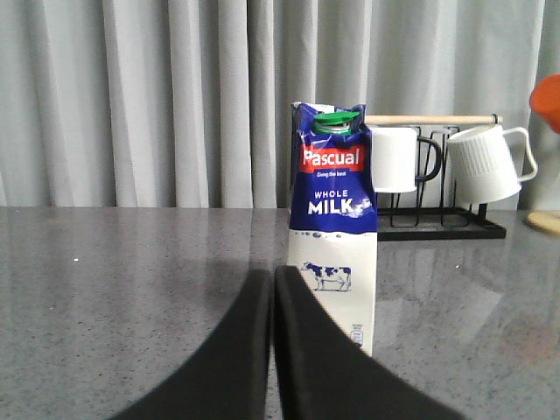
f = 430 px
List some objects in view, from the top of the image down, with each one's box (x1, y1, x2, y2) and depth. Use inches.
gray curtain: [0, 0, 560, 208], 29.4 in
blue white milk carton: [287, 102, 377, 355], 12.7 in
black metal mug rack: [378, 115, 507, 242], 27.7 in
white mug: [447, 124, 538, 204], 24.3 in
white mug: [369, 126, 442, 193], 23.0 in

